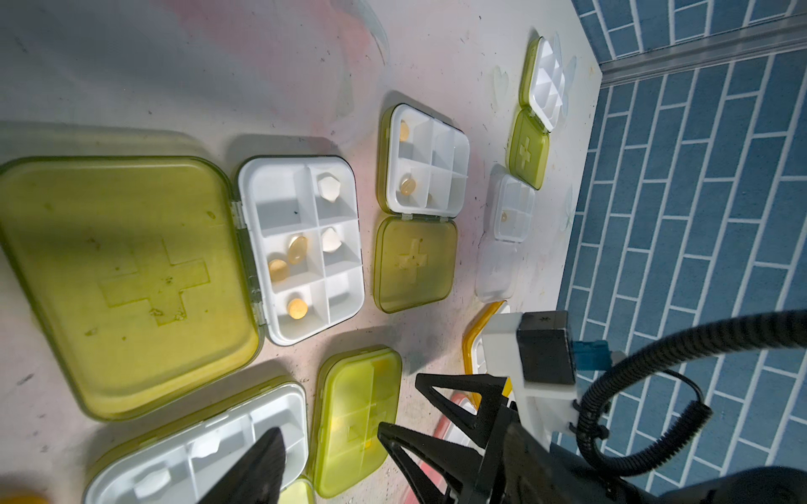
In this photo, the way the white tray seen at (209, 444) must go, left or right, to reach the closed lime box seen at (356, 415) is right.
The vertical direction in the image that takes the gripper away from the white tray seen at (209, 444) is up.
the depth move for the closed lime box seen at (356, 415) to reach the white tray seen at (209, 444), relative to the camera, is closer
